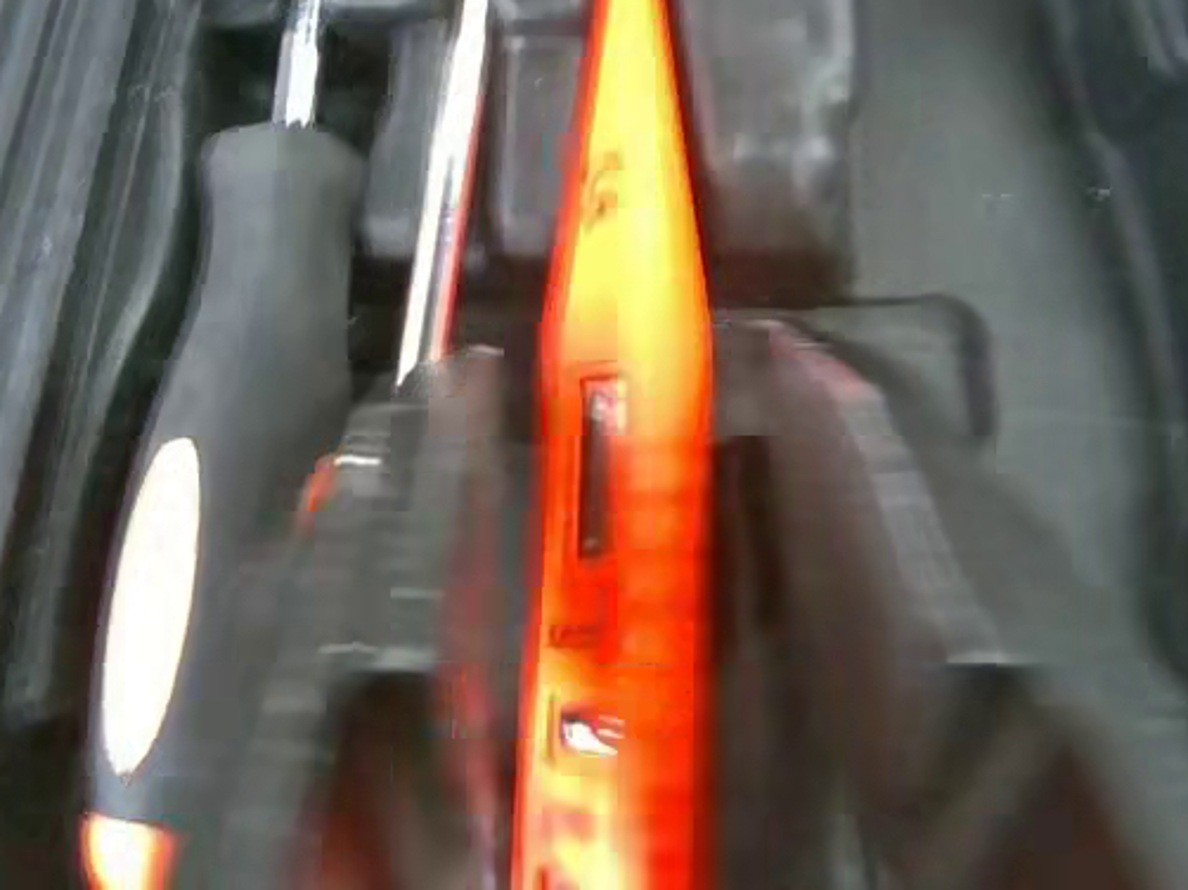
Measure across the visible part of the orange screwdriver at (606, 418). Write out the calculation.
Actual size ≈ 1.7 cm
Endpoints: (538, 417), (711, 420)
Apparent size = sqrt((711 - 538)^2 + (420 - 417)^2) = 173 px
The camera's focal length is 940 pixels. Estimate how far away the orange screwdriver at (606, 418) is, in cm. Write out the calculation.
Distance from the camera = focal length * actual size / apparent size = 940 * 1.7 / 173 = 9.2 cm
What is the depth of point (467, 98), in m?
0.11
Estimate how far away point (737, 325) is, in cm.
10.1
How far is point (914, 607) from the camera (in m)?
0.06
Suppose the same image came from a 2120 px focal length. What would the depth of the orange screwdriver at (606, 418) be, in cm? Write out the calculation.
Distance from the camera = focal length * actual size / apparent size = 2120 * 1.7 / 173 = 20.8 cm
